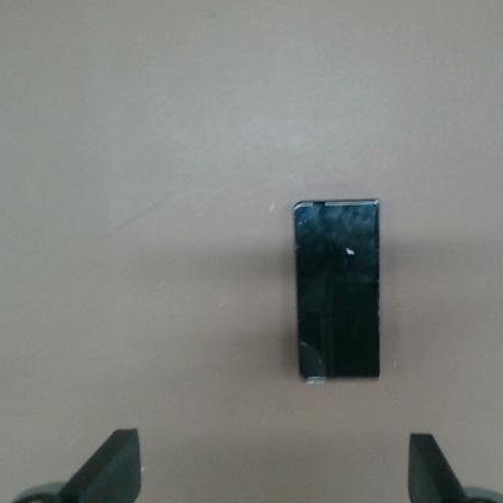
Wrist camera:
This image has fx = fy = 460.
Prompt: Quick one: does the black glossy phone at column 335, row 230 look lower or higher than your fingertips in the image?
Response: higher

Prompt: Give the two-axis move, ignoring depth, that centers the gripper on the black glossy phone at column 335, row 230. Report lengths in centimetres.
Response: 3.5 cm to the right; 7.2 cm up

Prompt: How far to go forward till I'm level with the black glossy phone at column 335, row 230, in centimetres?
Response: 22.4 cm

